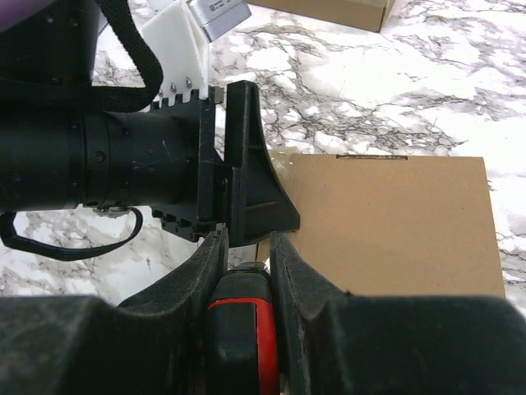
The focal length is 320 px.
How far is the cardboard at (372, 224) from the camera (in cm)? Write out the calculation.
Actual span: about 14.5 cm
Endpoints: (301, 224), (493, 226)
Span in the image = sqrt((493 - 301)^2 + (226 - 224)^2) = 192 px
Distance from the camera = focal length * actual span / span in the image = 320 * 14.5 / 192 = 24.2 cm
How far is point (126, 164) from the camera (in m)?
0.166
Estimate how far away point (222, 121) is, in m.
0.388
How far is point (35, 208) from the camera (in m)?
0.154
